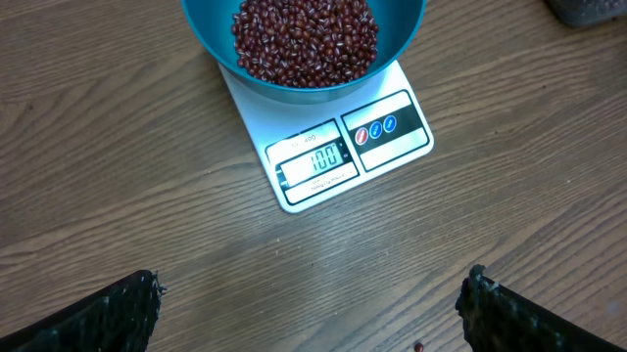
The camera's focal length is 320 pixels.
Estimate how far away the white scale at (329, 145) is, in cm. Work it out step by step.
Real size ≈ 15.2 cm
Opposite edges: (253, 142), (405, 76)
Size in pixels = √((405 - 253)² + (142 - 76)²) = 166 px
Distance = focal length · real size / size in pixels = 320 · 15.2 / 166 = 29.3 cm
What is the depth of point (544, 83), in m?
0.328
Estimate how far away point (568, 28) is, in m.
0.341
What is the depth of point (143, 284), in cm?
8.8
